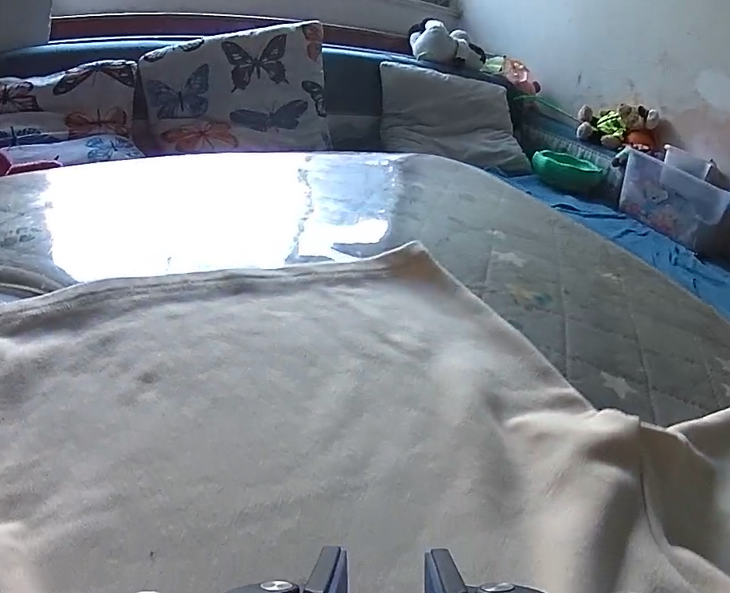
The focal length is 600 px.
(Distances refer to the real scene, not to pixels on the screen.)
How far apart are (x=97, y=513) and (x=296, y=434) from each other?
3.12 inches

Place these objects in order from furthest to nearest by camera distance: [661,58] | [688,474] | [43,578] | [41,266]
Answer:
[661,58], [41,266], [688,474], [43,578]

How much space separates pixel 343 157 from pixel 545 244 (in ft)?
0.81

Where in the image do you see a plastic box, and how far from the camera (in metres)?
(677, 197), 1.851 metres

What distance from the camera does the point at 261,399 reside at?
0.23 meters

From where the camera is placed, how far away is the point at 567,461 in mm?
215

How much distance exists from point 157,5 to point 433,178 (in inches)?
87.08

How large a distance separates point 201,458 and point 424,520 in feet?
0.26

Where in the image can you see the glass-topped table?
[661, 305]

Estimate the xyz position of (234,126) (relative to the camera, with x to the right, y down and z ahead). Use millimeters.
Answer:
(-406, -546, 1793)

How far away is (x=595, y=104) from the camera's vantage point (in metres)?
2.39

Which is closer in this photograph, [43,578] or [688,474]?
[43,578]

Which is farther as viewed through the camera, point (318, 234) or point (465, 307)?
point (318, 234)

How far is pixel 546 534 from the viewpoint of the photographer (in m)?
0.19

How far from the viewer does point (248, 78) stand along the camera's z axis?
5.879 ft

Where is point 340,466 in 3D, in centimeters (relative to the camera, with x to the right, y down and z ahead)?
(-0.9, 6.0, 20.4)

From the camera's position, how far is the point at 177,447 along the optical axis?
19.9 cm

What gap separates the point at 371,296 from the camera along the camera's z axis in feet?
1.08

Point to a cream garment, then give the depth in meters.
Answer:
(224,432), 0.210 meters

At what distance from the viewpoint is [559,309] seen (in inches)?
14.74
